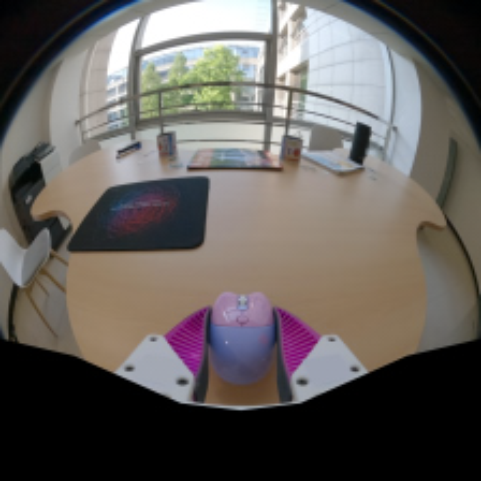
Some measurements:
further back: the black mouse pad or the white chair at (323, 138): white chair
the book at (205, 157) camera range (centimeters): 55.7
